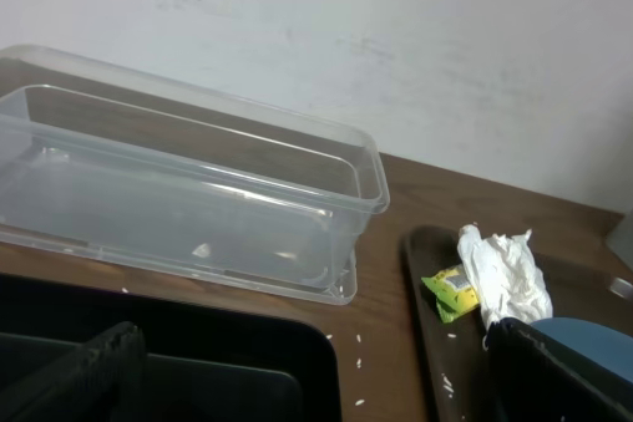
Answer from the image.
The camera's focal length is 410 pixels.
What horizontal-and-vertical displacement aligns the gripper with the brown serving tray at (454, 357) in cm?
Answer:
right by 11.0 cm and down by 17.8 cm
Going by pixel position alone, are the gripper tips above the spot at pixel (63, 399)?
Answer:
yes
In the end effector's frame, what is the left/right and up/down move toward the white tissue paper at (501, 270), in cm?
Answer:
right by 16.8 cm and down by 14.5 cm
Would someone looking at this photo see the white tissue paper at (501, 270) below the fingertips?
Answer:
no
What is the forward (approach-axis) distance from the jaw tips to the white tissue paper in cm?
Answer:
about 22.6 cm
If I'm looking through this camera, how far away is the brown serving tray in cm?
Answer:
about 31.5 cm
